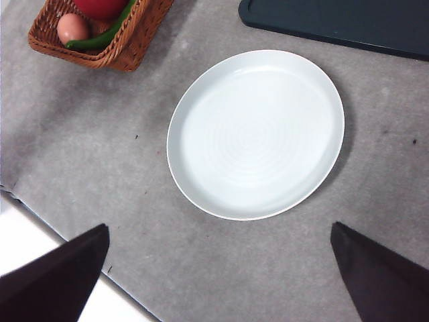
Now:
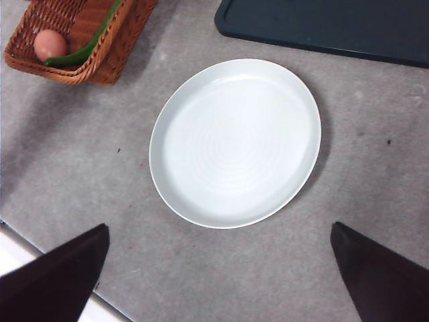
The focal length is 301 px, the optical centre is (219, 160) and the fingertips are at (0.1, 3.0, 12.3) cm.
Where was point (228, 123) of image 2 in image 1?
[248, 114]
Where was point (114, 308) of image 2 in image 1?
[126, 292]
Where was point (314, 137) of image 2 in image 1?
[336, 134]
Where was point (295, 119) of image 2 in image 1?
[317, 113]
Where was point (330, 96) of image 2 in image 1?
[355, 91]
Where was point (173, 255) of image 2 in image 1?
[186, 243]
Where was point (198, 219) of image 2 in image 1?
[213, 209]
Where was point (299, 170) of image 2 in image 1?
[319, 166]
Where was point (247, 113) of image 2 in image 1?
[267, 105]
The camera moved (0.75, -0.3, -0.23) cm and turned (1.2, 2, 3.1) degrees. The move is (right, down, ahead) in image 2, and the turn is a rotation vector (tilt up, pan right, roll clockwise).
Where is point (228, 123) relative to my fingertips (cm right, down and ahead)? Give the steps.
In image 1: (248, 114)
Lens distortion: small
With the camera's turn undone = (248, 114) rotated by (-1.2, -2, -3.1) degrees = (235, 119)
Disparity in x = 235 - 228 = 7 px, too small to triangulate
Estimated depth: about 33.6 cm
Right of the camera = (x - centre x) * depth / focal length = (228 - 219) * 33.6 / 301 = 1.0 cm
Down from the camera = (y - centre y) * depth / focal length = (123 - 160) * 33.6 / 301 = -4.1 cm
Offset = (right, down, depth) - fingertips = (1.0, -4.1, 33.6) - (0.1, 3.0, 12.3) = (0.9, -7.1, 21.3) cm
Is that point where the fingertips would close? no
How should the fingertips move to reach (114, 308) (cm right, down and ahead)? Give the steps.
In image 1: (126, 292)
Lens distortion: small
With the camera's turn undone = (126, 292) rotated by (-1.2, -2, -3.1) degrees = (121, 306)
Disparity in x = 121 - 114 = 7 px, too small to triangulate
Estimated depth: about 32.1 cm
Right of the camera = (x - centre x) * depth / focal length = (114 - 219) * 32.1 / 301 = -11.2 cm
Down from the camera = (y - centre y) * depth / focal length = (308 - 160) * 32.1 / 301 = 15.8 cm
Offset = (right, down, depth) - fingertips = (-11.2, 15.8, 32.1) - (0.1, 3.0, 12.3) = (-11.3, 12.8, 19.8) cm
Is that point where the fingertips would close? no
